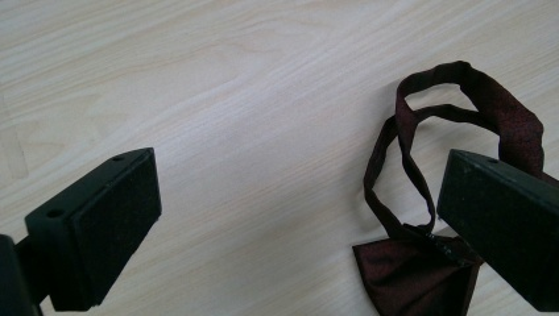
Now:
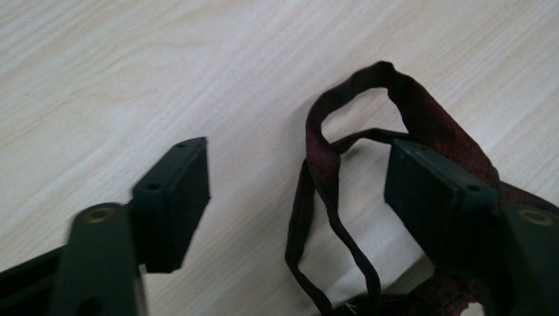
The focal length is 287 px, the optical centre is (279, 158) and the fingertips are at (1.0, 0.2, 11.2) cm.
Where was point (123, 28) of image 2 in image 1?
[264, 2]
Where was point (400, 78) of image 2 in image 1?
[475, 74]
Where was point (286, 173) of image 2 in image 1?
[368, 130]
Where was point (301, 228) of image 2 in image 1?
[375, 170]
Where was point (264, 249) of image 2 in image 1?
[342, 180]
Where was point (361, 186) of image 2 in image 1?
[424, 153]
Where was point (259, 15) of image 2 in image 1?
[367, 13]
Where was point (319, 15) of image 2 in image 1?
[414, 22]
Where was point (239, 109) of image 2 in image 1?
[339, 77]
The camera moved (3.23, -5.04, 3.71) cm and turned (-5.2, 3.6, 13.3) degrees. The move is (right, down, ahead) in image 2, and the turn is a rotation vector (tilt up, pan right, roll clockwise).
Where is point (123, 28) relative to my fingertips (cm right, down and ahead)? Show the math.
Match in image 1: (264, 2)
Lens distortion: small
Corrected for the turn = (264, 2) rotated by (5.2, -3.6, -13.3) degrees = (204, -25)
Parallax in x = 204 − 123 = 81 px
Pixels from centre = 204 − 279 = -75 px
Depth = (focal length × move right − pixels from centre × move ahead) / parallax = (287 × 3.23 − (-75) × 3.71) / 81 = (927.01 − (-278.25)) / 81 = 1205.26 / 81 = 14.9 cm
Right of the camera ≈ -8.3 cm
Down from the camera ≈ -6.8 cm
From the fingertips = (right, down, depth) − fingertips = (-8.3, -6.8, 14.9) − (1.0, 0.2, 11.2) = (-9.3, -7.0, 3.7) cm
Between the fingers? no
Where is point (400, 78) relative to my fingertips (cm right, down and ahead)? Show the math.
Match in image 1: (475, 74)
Lens distortion: small
Corrected for the turn = (475, 74) rotated by (5.2, -3.6, -13.3) degrees = (429, 7)
Parallax in y = 7 − 78 = -71 px
Pixels from centre = 7 − 158 = -151 px
Depth = (focal length × move down − pixels from centre × move ahead) / parallax = (287 × (-5.04) − (-151) × 3.71) / (-71) = (-1446.48 − (-560.21)) / (-71) = -886.27 / (-71) = 12.5 cm
Right of the camera = (x − centre x) × depth / focal length = (400 − 279) × 12.5 / 287 = 5.3 cm
Down from the camera = (y − centre y) × depth / focal length = (78 − 158) × 12.5 / 287 = -3.5 cm
From the fingertips = (right, down, depth) − fingertips = (5.3, -3.5, 12.5) − (1.0, 0.2, 11.2) = (4.3, -3.7, 1.3) cm
Between the fingers? no
